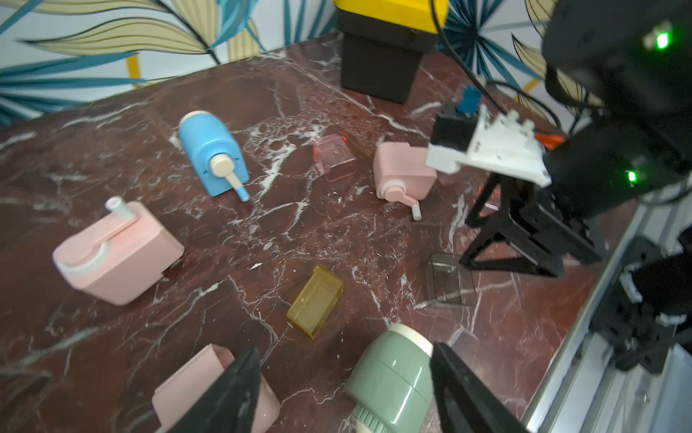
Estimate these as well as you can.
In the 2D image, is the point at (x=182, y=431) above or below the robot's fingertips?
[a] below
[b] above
[a]
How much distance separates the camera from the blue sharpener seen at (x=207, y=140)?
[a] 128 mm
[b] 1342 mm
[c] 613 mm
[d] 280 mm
[d]
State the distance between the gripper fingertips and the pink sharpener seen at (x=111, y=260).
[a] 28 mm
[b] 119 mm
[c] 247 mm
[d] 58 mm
[c]
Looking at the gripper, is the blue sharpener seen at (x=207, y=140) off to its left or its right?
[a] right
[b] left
[b]
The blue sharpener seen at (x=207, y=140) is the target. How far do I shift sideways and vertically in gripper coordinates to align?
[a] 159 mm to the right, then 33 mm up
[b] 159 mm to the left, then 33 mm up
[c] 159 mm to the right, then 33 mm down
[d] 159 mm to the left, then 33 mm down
[b]
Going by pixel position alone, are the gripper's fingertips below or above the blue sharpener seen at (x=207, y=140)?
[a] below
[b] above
[a]
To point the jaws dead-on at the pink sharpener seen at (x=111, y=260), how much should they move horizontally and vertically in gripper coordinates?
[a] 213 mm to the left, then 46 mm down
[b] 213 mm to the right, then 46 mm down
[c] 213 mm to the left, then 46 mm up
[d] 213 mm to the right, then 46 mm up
[a]
